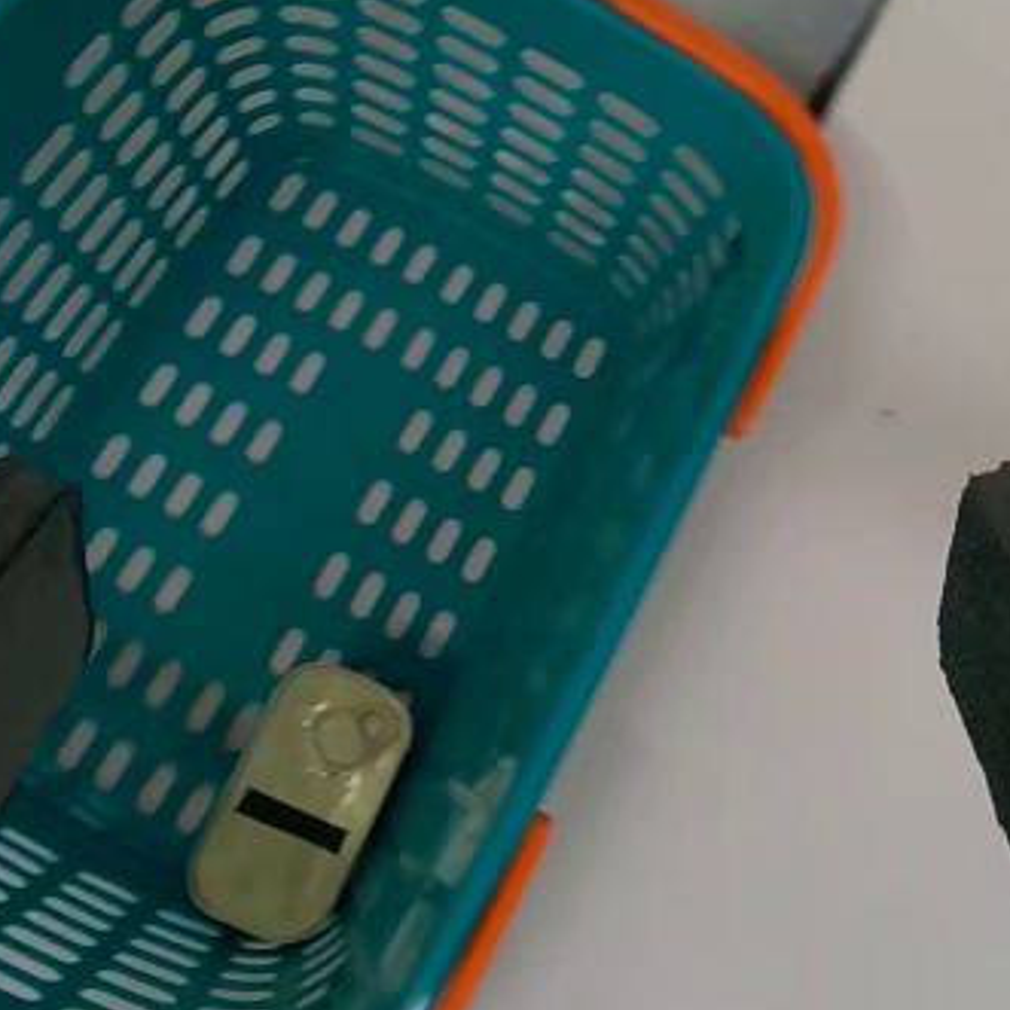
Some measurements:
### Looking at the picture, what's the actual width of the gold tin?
about 5.5 cm

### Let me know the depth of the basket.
about 50.7 cm

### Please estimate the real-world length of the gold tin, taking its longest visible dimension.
about 10.3 cm

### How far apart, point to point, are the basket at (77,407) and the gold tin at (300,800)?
about 19.2 cm

